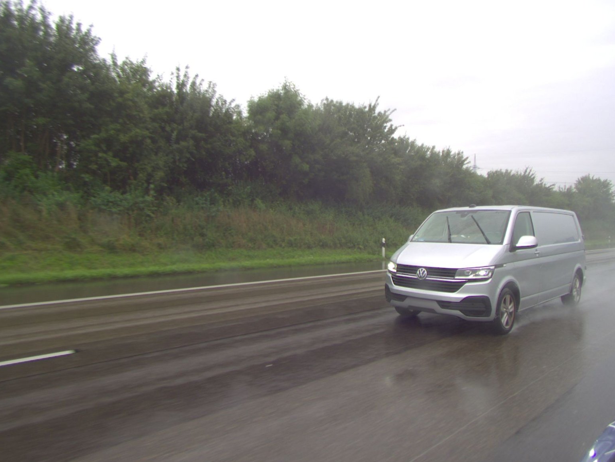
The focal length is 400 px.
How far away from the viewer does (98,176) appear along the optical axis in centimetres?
1825

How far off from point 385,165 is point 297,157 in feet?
30.8

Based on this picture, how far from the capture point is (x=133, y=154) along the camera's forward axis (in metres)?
19.1

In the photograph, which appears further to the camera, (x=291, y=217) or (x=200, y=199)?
(x=291, y=217)

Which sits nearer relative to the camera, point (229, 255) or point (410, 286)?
point (410, 286)

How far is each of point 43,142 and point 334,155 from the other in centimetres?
1553

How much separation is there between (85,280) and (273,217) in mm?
11399

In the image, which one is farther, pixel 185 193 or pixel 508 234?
pixel 185 193

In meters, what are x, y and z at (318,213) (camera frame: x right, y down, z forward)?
(0.77, -1.17, 26.60)

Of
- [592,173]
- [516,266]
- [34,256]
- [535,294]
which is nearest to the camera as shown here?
[516,266]

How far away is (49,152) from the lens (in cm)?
1802

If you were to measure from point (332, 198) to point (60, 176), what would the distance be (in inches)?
639

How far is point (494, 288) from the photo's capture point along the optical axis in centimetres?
561

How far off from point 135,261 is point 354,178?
16144 millimetres

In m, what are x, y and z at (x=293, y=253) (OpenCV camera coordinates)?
(-0.68, 1.11, 20.07)

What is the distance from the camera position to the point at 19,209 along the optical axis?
14315mm

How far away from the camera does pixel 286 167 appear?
90.4 ft

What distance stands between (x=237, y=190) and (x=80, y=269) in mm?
10702

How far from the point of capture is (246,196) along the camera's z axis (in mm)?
23119

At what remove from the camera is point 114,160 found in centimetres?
1666

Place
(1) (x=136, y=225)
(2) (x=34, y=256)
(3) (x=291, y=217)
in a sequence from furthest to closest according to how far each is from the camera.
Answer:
(3) (x=291, y=217), (1) (x=136, y=225), (2) (x=34, y=256)

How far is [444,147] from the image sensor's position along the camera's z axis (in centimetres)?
3732

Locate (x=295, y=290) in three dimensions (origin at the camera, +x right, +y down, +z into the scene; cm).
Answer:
(-29, 139, 955)
